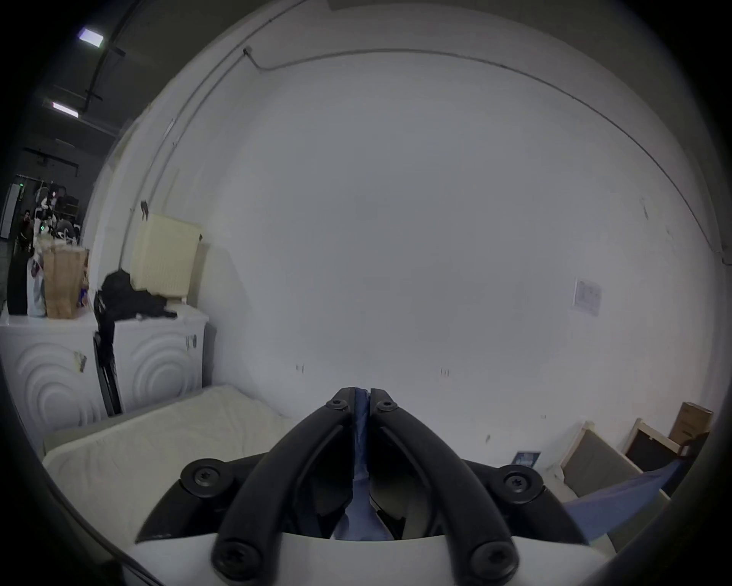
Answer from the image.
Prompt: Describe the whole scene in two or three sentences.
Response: A black two-fingered gripper points towards a large, mostly bare white wall, seen through a fisheye lens. On the left are white cabinets with a paper bag and a black item on top, beside a pale, cloth-like flat surface, with a dim indoor area beyond. On the right, a small sheet is stuck to the wall above some grey and wooden furniture and a brown box.

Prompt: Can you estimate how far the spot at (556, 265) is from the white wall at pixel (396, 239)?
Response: It comes to 77.4 centimeters.

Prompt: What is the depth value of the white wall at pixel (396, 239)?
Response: It's 91.5 centimeters away.

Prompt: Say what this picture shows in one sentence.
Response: It shows a wide-angle view from behind a black gripper facing a large white wall, with white cabinets to the left and some grey furniture to the lower right.

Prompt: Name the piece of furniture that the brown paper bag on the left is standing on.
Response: A white cabinet.

